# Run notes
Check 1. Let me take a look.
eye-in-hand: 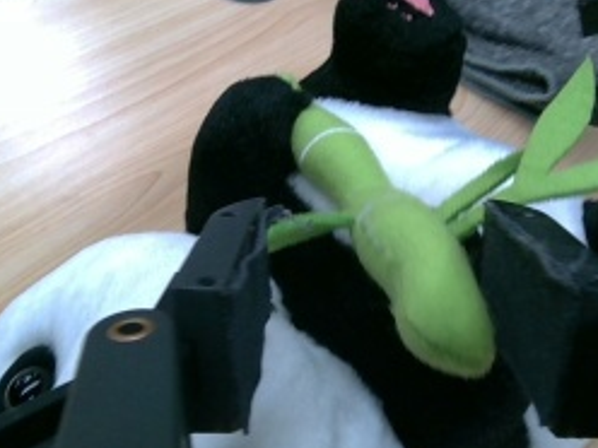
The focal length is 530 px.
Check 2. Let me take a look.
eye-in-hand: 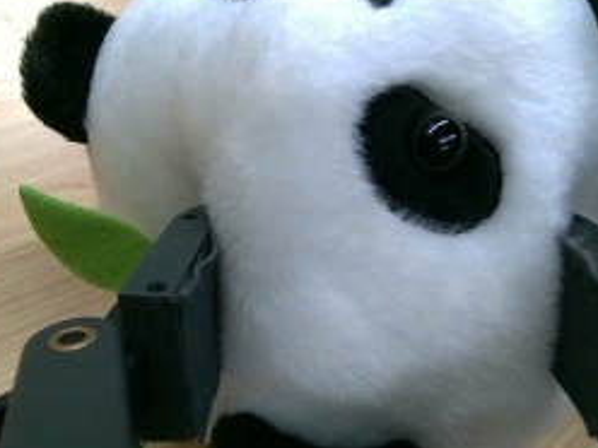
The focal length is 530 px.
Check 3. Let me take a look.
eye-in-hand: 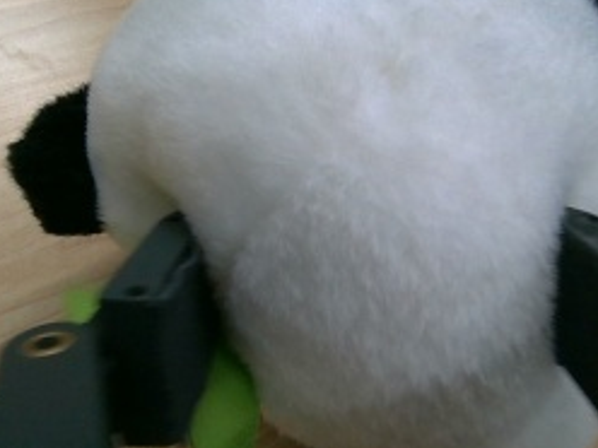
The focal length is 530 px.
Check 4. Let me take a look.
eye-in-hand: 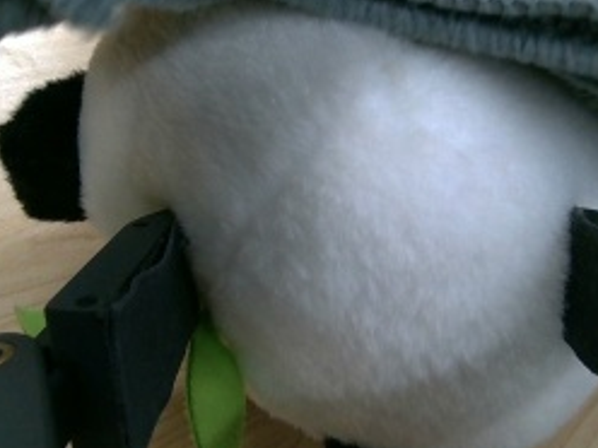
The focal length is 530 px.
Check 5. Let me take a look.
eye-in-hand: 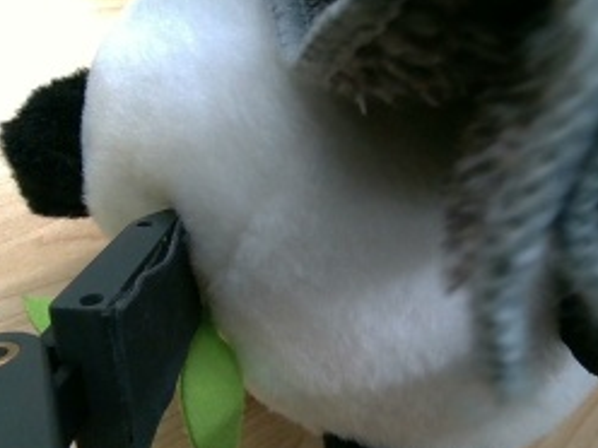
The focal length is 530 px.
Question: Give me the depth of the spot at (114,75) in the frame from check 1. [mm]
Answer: about 309 millimeters

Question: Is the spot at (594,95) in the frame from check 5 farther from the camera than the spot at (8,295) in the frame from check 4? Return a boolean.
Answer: false

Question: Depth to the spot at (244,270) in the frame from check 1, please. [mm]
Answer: about 81 millimeters

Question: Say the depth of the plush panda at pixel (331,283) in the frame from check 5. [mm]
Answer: about 83 millimeters

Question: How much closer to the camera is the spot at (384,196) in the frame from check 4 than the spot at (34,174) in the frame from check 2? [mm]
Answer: 97 millimeters

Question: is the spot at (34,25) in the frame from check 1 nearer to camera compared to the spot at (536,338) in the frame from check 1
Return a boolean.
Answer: false

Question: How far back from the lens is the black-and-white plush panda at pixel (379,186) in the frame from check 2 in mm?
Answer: about 72 millimeters

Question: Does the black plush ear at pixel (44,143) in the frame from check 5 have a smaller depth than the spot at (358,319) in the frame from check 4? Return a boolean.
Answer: false

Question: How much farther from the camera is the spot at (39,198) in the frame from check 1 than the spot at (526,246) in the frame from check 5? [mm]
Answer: 188 millimeters

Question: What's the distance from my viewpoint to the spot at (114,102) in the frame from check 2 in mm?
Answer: about 98 millimeters

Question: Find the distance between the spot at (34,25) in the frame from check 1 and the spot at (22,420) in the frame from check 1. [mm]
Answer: about 326 millimeters

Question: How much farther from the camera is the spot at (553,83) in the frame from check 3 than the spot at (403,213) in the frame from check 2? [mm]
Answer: 20 millimeters

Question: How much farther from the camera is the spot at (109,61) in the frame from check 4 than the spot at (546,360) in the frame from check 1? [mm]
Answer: 27 millimeters

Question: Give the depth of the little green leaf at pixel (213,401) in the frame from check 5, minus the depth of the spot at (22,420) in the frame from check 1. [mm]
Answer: 29 millimeters

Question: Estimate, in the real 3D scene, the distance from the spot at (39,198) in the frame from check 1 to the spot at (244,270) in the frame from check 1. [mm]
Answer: about 212 millimeters

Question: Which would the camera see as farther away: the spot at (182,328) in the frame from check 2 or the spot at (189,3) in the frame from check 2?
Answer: the spot at (189,3) in the frame from check 2

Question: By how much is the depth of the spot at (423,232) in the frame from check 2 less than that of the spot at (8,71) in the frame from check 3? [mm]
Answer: 137 millimeters

